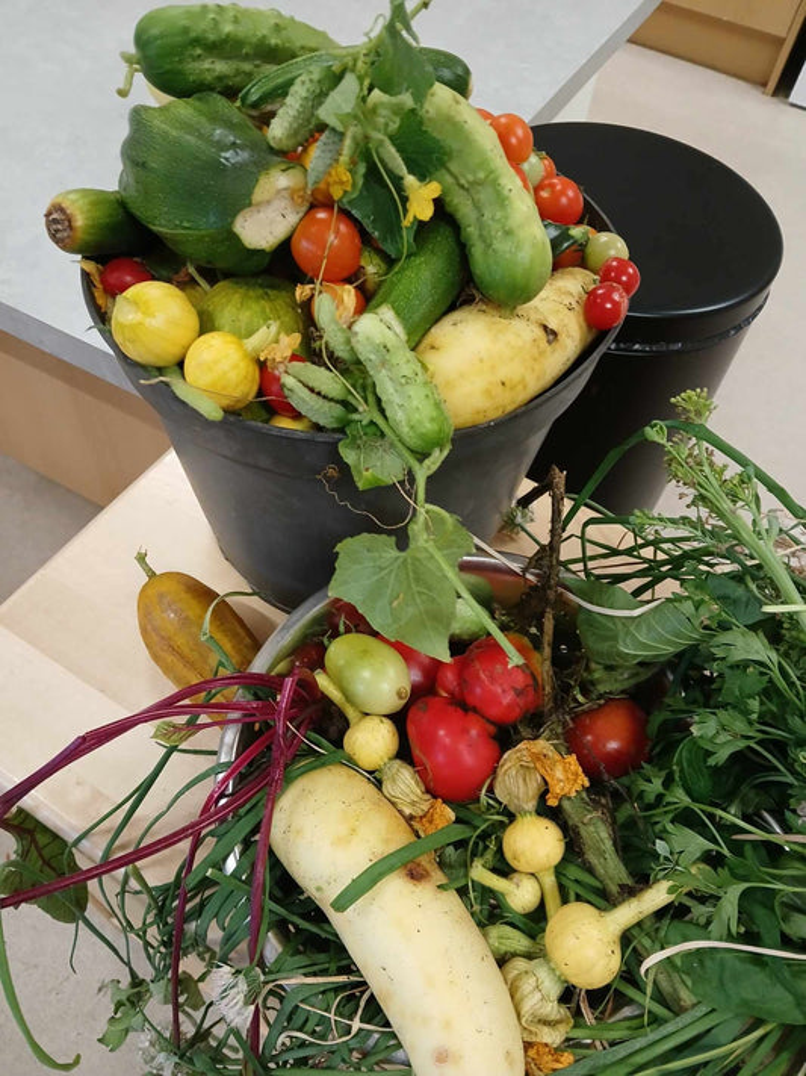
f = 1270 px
The red tomato at (451, 748) width? (Unit: inches) Tell me briefly.
=> The red tomato at (451, 748) is approximately 2.0 in in width.
need distance the black plastic bin at (313, 483) to the cucumber at (325, 58)
(Unit: inches) Use a full sentence.
=> The cucumber at (325, 58) lies at a distance from the black plastic bin at (313, 483) of about 9.5 in.
Tell me the distance between the camera and the red tomato at (451, 748). (Unit: inches) Use a full sentence.
=> The distance between the lens and the red tomato at (451, 748) is 29.9 in.
Does a 6 in opening suffice to grasp the white squash at (507, 348) across its width?
=> yes
Guess how far the black plastic bin at (313, 483) is from the lens. (Unit: inches) Use a full sentence.
=> The black plastic bin at (313, 483) has a depth from the camera of 30.1 in.
What's the actual width across the yellow tomato at (153, 323)? (Unit: inches) Use a full sentence.
=> The span of the yellow tomato at (153, 323) from edge to edge is 1.9 in.
